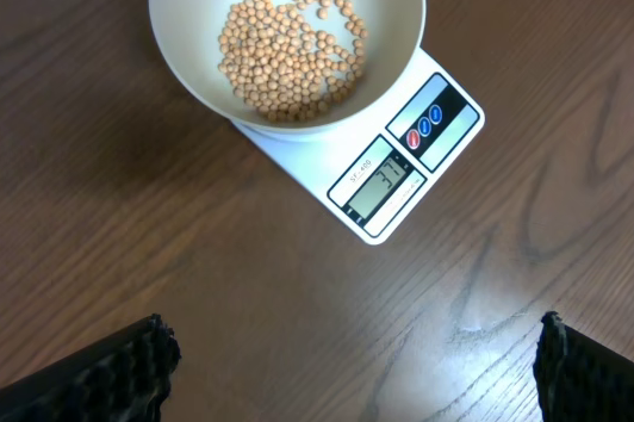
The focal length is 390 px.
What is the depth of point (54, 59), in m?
0.317
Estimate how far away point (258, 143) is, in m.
0.305
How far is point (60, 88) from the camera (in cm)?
31.6
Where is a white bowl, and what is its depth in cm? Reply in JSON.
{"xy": [187, 14], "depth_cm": 25.3}
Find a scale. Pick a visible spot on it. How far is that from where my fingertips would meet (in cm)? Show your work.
Where the fingertips would meet: at (354, 345), depth ~ 9.5 cm
Scale: at (371, 169), depth ~ 31.5 cm
Forward = object depth - fingertip depth = 31.5 - 9.5 = 22.0 cm
Right of the fingertips ~ 1.1 cm
Down from the fingertips ~ -6.5 cm
Straight-line distance = sqrt(forward**2 + right**2 + down**2) = sqrt(22.0**2 + 1.1**2 + (-6.5)**2) = 23.0 cm
